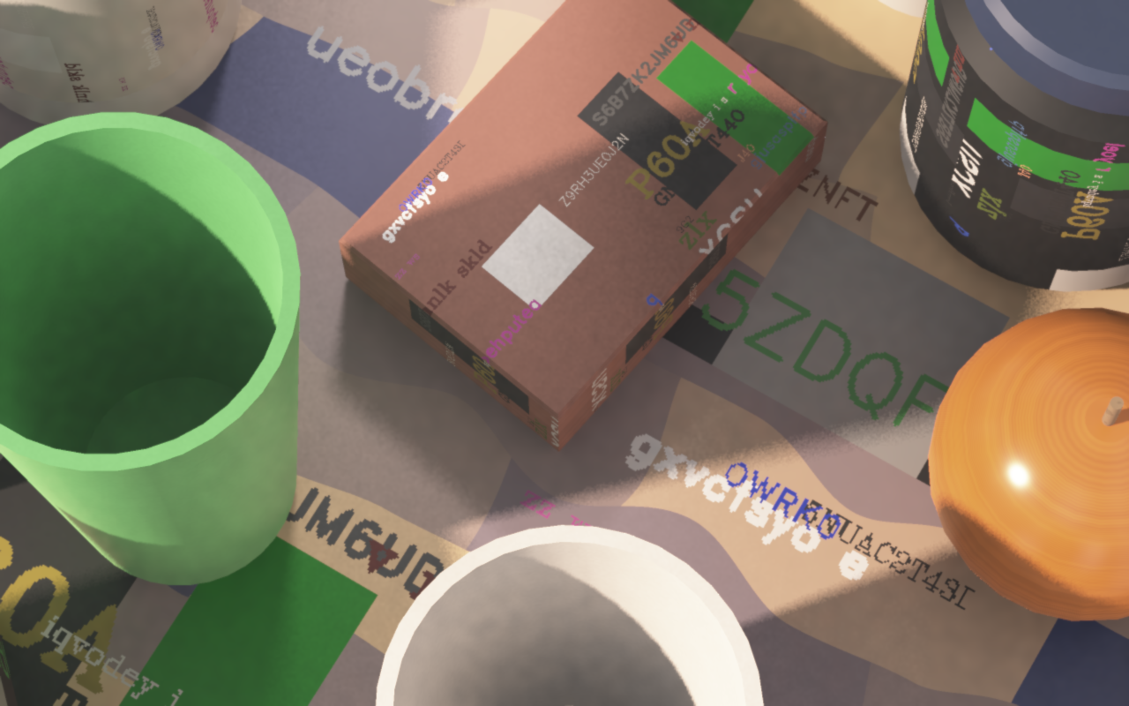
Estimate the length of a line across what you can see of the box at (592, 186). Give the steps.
Actual span ≈ 8.7 cm
Edge pixels: (441, 354), (723, 41)
Apparent span = sqrt((723 - 441)^2 + (354 - 41)^2) = 421 px
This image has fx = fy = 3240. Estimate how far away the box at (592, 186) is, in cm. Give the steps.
Distance = focal length * actual span / apparent span = 3240 * 8.7 / 421 = 67.0 cm
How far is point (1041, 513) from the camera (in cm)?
60.8
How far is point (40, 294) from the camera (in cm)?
60.8
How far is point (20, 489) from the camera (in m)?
0.663
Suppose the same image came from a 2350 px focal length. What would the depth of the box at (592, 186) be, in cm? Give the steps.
Distance = focal length * actual span / apparent span = 2350 * 8.7 / 421 = 48.6 cm
